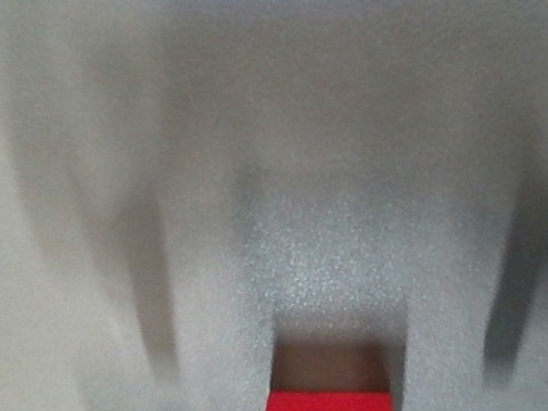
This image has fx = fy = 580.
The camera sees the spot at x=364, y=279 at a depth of 14.6 cm.
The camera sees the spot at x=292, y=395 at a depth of 16.2 cm.
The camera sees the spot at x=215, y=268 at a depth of 15.1 cm.
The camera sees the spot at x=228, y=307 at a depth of 15.6 cm.
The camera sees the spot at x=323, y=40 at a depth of 12.2 cm.
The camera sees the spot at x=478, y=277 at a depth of 14.0 cm.
